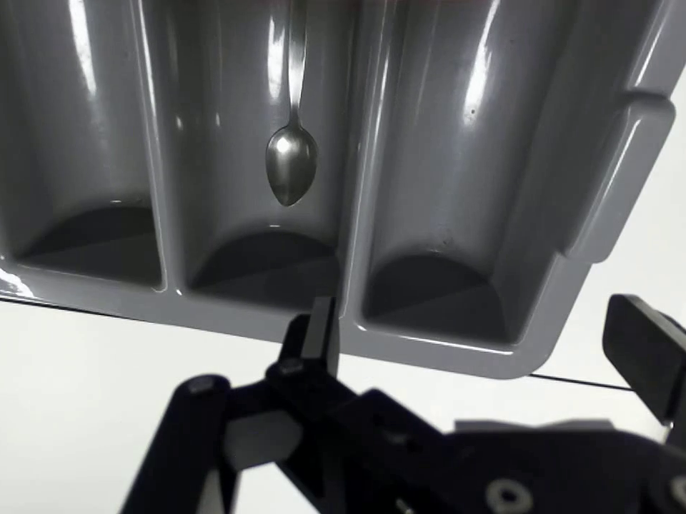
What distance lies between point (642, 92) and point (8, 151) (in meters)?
0.385

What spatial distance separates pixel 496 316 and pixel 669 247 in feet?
0.501

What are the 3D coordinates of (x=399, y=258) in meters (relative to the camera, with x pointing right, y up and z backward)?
(0.044, -0.001, -0.404)

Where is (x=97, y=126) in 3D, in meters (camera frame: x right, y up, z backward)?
(-0.176, 0.094, -0.395)

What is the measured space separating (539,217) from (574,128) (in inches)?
2.30

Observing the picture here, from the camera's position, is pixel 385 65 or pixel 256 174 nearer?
pixel 385 65

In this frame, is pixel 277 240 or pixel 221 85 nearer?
pixel 221 85

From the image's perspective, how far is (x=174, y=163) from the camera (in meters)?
0.331

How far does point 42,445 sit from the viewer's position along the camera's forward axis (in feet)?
2.186

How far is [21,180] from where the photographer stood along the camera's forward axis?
1.241 ft

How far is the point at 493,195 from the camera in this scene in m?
0.366

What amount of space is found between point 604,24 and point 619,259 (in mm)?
195

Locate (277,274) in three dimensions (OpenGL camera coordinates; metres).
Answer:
(-0.046, -0.013, -0.380)

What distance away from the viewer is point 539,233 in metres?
0.319

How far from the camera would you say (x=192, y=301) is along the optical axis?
14.40 inches

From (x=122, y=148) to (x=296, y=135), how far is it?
13.5 cm

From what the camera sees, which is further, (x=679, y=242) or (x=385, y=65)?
(x=679, y=242)

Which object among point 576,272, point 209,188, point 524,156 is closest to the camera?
point 576,272

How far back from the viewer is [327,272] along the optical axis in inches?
15.18

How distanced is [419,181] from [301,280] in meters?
0.110

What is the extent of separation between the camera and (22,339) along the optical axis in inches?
22.04

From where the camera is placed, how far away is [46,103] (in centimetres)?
37.9

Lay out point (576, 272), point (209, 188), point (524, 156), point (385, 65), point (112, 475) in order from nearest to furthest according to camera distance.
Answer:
point (385, 65), point (576, 272), point (524, 156), point (209, 188), point (112, 475)
